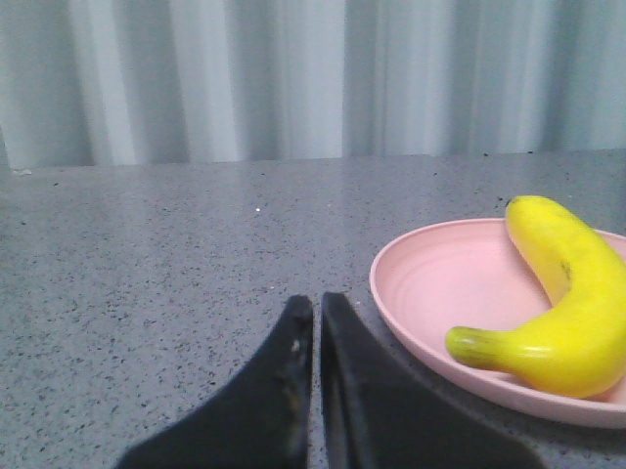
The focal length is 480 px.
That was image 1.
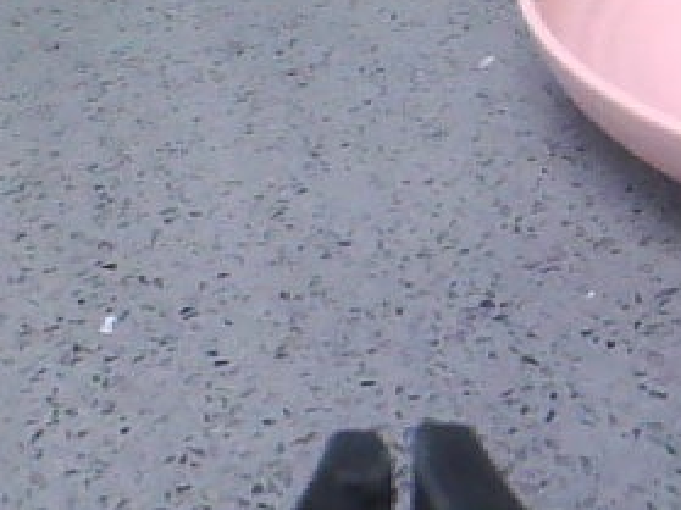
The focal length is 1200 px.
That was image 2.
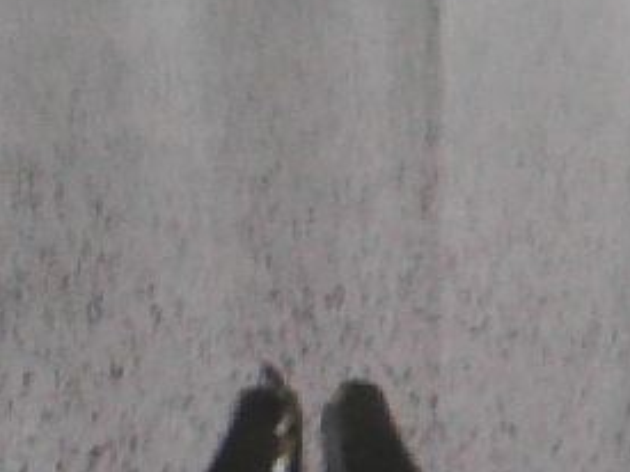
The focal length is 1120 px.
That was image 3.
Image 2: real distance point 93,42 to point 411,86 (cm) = 9
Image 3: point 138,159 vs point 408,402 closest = point 408,402
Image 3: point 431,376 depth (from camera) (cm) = 26
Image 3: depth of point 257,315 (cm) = 29
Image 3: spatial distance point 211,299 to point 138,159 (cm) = 9
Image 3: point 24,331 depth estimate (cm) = 28
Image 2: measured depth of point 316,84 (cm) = 29
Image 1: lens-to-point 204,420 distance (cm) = 6
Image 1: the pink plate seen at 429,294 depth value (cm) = 32
